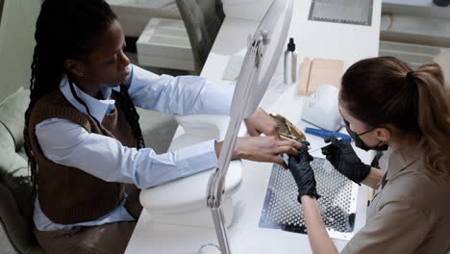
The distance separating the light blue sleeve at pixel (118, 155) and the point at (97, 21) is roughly 0.39 meters.
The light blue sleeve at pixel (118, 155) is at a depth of 2.36 meters.
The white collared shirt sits 2.37 meters from the camera.
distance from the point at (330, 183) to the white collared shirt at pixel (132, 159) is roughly 0.59 meters
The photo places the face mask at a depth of 2.24 meters.
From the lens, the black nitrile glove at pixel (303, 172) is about 2.33 meters away.
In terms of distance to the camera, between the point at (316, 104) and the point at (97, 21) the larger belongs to the point at (316, 104).
